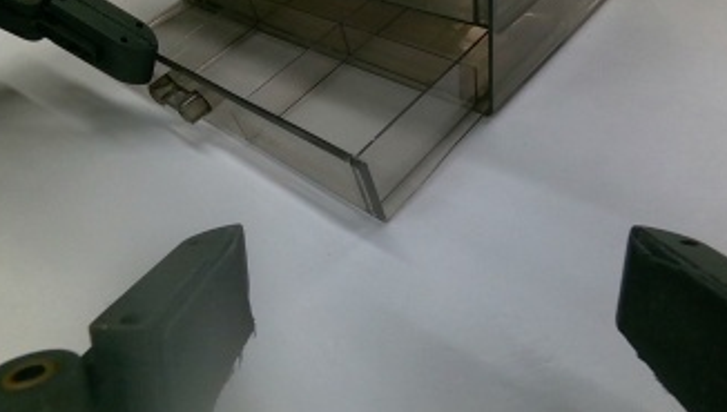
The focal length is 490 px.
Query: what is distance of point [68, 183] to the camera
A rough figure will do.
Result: 22 cm.
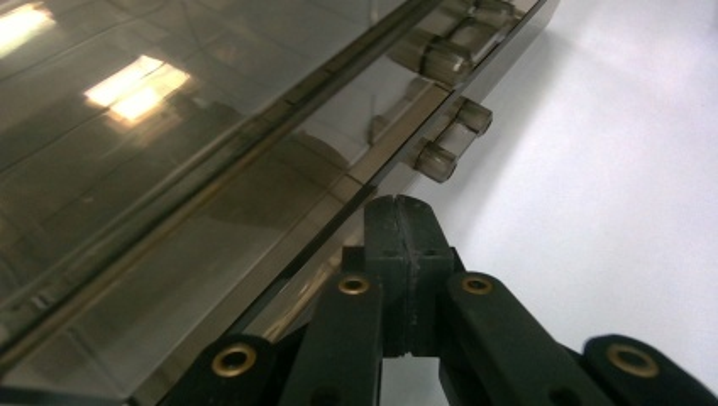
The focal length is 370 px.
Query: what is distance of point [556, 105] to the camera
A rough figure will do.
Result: 16 cm.
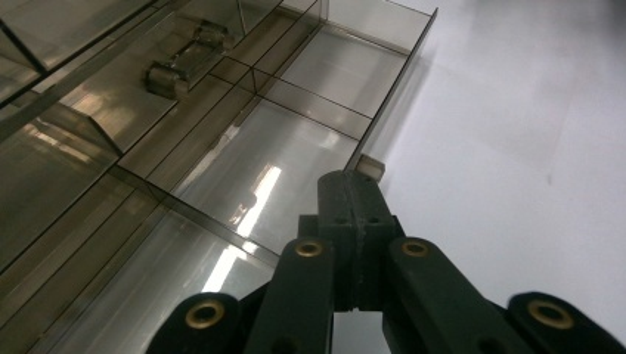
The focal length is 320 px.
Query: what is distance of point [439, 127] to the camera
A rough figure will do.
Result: 16 cm.
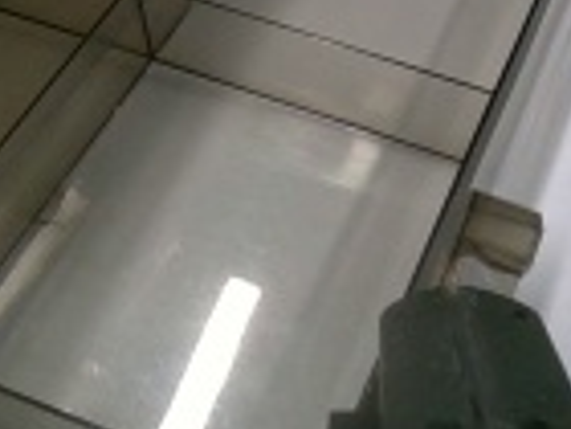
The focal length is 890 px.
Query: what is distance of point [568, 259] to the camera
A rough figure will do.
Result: 14 cm.
